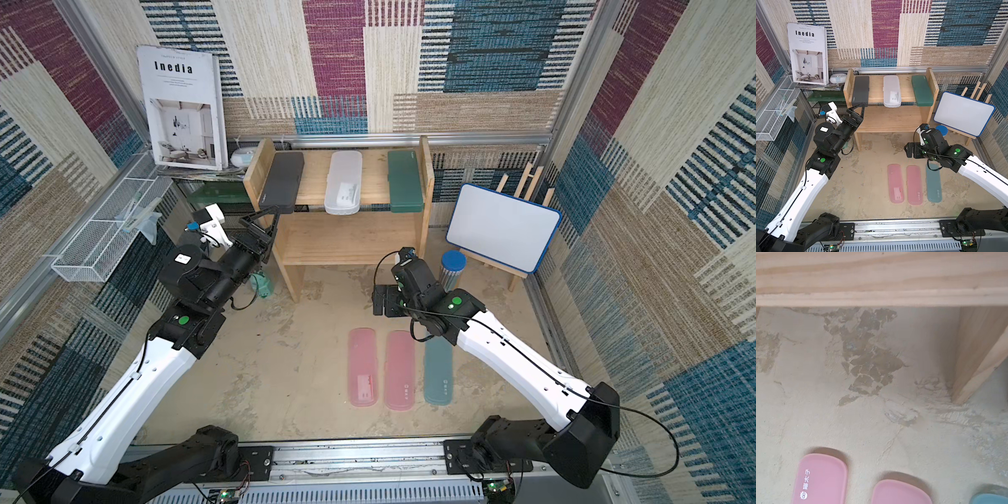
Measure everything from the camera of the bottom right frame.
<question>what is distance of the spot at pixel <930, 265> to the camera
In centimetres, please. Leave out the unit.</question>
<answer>15.3</answer>
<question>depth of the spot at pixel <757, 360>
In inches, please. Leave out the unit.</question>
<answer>15.5</answer>
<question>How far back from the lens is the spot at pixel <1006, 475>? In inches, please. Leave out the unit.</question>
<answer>12.0</answer>
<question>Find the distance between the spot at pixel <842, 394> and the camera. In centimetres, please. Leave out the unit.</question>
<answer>35.8</answer>
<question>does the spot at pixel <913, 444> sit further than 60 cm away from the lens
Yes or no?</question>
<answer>no</answer>
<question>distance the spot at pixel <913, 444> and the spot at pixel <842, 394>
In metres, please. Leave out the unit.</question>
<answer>0.130</answer>
